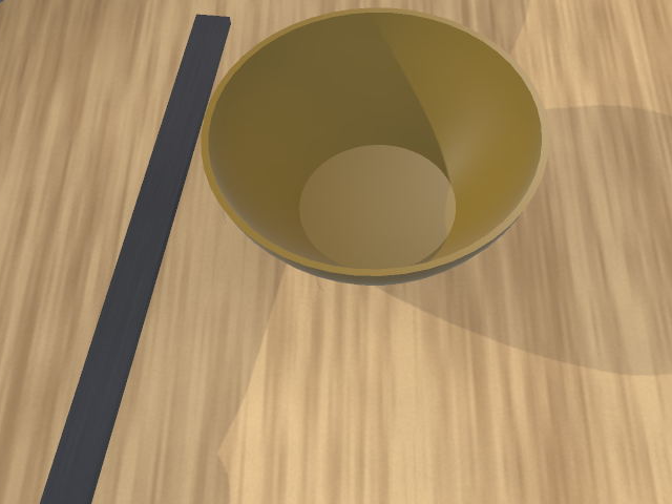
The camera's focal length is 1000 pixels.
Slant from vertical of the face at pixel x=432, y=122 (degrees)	38°
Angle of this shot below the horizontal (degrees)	56°
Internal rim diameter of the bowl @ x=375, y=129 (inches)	3.3 in
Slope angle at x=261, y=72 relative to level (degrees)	66°
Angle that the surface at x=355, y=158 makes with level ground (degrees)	0°
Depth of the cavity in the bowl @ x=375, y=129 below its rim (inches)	1.3 in
